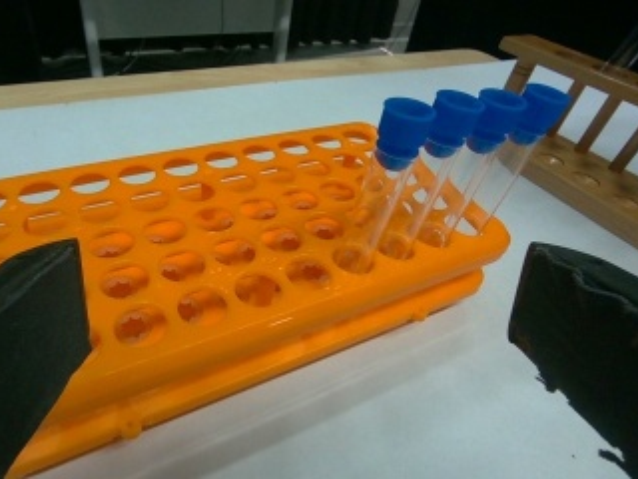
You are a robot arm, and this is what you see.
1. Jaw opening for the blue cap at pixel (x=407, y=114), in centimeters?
1.5 cm.
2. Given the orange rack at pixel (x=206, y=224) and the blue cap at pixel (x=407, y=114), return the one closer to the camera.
The blue cap.
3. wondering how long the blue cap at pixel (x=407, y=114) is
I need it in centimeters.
2.2 cm.
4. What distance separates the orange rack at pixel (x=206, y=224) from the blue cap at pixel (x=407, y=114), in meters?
0.097 m.
